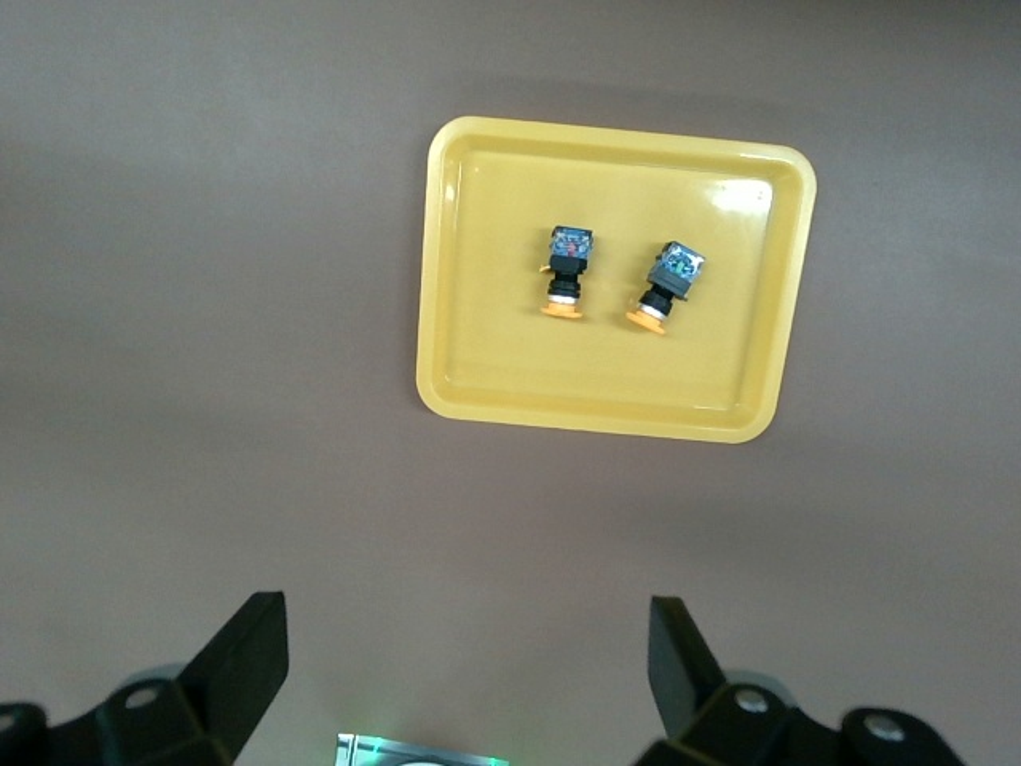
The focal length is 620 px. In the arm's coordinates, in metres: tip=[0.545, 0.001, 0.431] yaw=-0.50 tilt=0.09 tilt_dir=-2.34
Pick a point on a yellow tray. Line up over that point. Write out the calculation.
Yellow tray: pixel (463, 367)
Spot straight below the gripper: (509, 357)
Offset right in the picture ≈ -0.045 m
Offset up in the picture ≈ -0.010 m
Picture right, in the arm's axes = (cos(yaw), sin(yaw)) = (cos(-0.50), sin(-0.50)) = (0.878, -0.479)
Picture up, in the arm's axes = (-sin(yaw), cos(yaw)) = (0.479, 0.878)
Move = offset right · picture right + offset up · picture up = -0.045 · (0.878, -0.479) + (-0.010) · (0.479, 0.878) = (-0.044, 0.013) m
Target = tip + move = (0.545, 0.001) + (-0.044, 0.013) = (0.501, 0.014) m
Distance to move = √((-0.044)² + 0.013²) = 0.046 m
Lined up before moving (within 0.02 m)? 0.046 ≥ 0.02, so no
